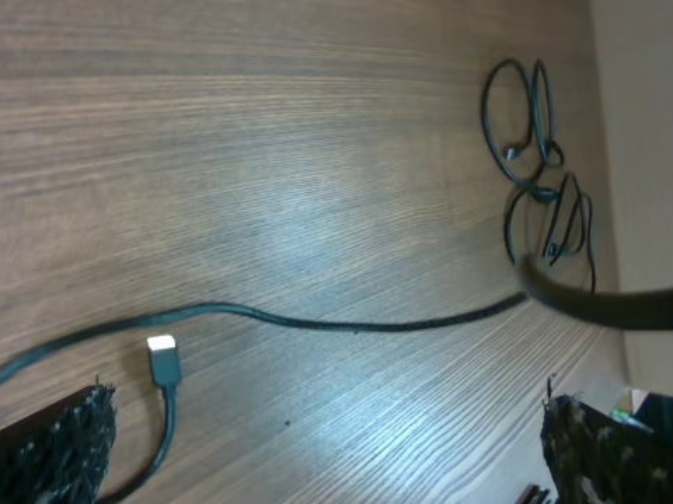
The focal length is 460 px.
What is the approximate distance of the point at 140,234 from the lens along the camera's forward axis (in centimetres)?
24.5

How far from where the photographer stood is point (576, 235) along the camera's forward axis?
653 mm

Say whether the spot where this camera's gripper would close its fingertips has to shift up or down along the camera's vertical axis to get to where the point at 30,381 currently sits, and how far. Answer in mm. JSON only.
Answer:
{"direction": "down", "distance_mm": 27}

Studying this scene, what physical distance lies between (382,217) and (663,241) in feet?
1.94

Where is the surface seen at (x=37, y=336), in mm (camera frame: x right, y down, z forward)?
(-141, 40, 212)

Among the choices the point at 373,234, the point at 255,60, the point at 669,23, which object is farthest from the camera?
the point at 669,23

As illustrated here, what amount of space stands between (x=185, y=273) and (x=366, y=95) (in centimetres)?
20.3

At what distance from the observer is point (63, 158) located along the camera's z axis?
8.67 inches

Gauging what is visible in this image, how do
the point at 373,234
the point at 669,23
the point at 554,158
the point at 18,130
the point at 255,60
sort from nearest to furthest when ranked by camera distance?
1. the point at 18,130
2. the point at 255,60
3. the point at 373,234
4. the point at 554,158
5. the point at 669,23

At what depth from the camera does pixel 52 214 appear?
0.22 m

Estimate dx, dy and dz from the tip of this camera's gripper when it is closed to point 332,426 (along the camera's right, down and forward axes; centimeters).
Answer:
(-0.2, 9.5, 24.1)

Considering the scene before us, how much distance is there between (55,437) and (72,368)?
17.1 cm

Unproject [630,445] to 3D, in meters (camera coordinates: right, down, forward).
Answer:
(0.046, 0.031, 0.071)

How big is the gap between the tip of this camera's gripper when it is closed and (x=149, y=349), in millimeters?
178

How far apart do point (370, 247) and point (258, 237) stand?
10.5cm

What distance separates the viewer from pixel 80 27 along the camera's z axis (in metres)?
0.23

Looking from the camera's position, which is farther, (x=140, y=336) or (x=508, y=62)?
(x=508, y=62)

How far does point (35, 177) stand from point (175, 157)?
0.232 feet

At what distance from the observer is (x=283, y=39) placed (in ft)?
1.01

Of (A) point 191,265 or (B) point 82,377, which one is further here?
(A) point 191,265

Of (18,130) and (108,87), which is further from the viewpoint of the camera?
(108,87)

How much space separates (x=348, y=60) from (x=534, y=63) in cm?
33.5

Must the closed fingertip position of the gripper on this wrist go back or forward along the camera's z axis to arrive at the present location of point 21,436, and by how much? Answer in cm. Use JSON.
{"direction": "back", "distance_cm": 2.7}

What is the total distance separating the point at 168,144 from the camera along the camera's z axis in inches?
10.05

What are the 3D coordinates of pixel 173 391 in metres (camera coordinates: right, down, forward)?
(-0.091, 0.078, 0.252)

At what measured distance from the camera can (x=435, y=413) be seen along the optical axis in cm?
42.1

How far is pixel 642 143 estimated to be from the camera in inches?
27.65
